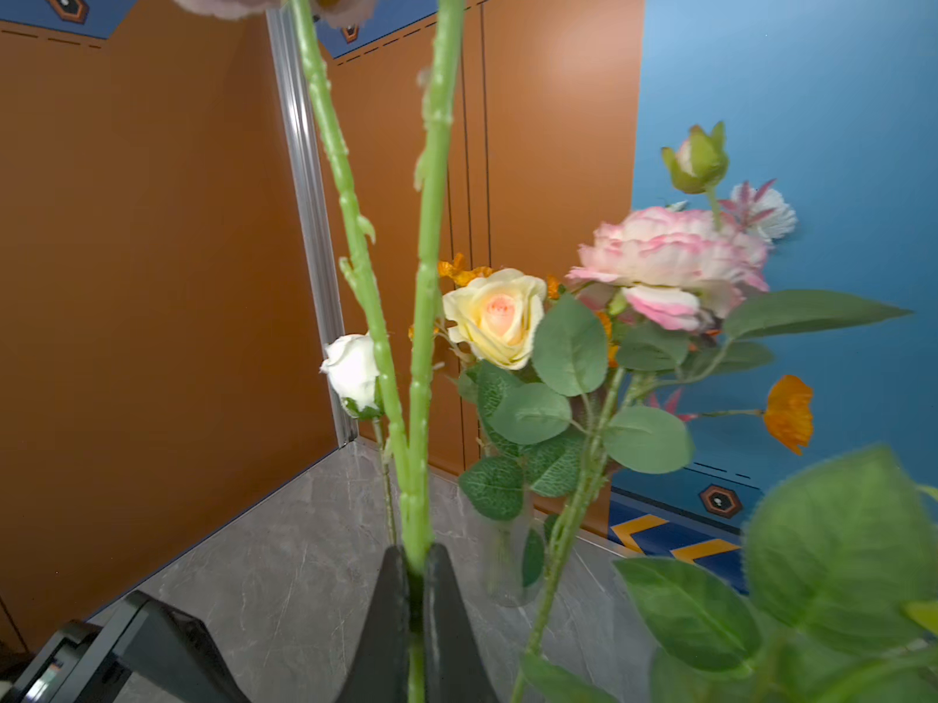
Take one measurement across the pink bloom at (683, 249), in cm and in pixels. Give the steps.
Real span: about 5.7 cm
Endpoints: (649, 317), (703, 210)
Span in pixels = sqrt((703 - 649)^2 + (317 - 210)^2) = 120 px
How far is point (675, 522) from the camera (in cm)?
58.0
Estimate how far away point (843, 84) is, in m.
0.366
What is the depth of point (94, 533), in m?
0.633
